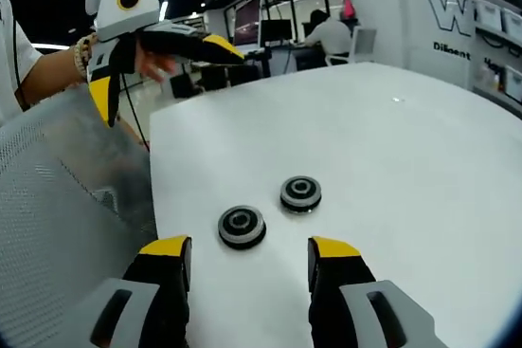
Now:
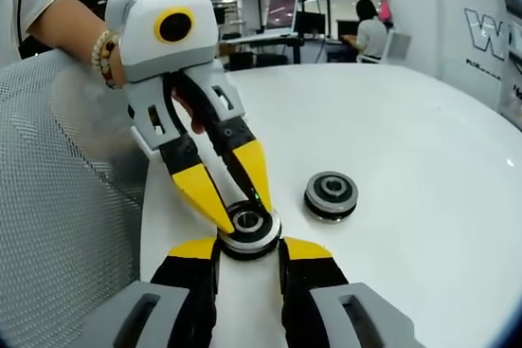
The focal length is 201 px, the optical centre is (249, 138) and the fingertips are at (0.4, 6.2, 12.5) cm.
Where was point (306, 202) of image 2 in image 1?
[281, 201]
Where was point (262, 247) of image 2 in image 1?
[253, 238]
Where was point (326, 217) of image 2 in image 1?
[299, 210]
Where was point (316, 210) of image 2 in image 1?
[290, 206]
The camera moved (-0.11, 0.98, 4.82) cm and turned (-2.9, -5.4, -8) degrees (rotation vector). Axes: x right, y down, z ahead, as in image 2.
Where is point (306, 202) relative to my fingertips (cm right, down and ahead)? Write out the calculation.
Same point in image 1: (281, 201)
Lens distortion: too large to triangulate
Depth by eye ≈ 14.4 cm
Right of the camera ≈ 4.3 cm
Down from the camera ≈ 4.9 cm
From the fingertips = (right, down, depth) − fingertips = (4.3, 4.9, 14.4) − (0.4, 6.2, 12.5) = (3.9, -1.3, 1.9) cm
If I closed now, would that point be between the fingertips? no
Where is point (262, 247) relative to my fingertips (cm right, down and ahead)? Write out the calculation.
Same point in image 1: (253, 238)
Lens distortion: noticeable, but triangulation still works here
Corrected for the turn = (253, 238) rotated by (2.9, 5.4, 8) degrees = (259, 227)
Parallax in y = 227 − 247 = -20 px
Pixels from centre = 227 − 138 = 89 px
Depth = (focal length × move down − pixels from centre × move ahead) ÷ parallax = (201 × 0.98 − 89 × 4.82) ÷ (-20) = (196.98 − 428.98) ÷ (-20) = -232 ÷ (-20) = 11.6 cm
Right of the camera ≈ 0.8 cm
Down from the camera ≈ 7.0 cm
From the fingertips = (right, down, depth) − fingertips = (0.8, 7.0, 11.6) − (0.4, 6.2, 12.5) = (0.4, 0.8, -0.9) cm
If I closed now, would that point be between the fingertips? yes
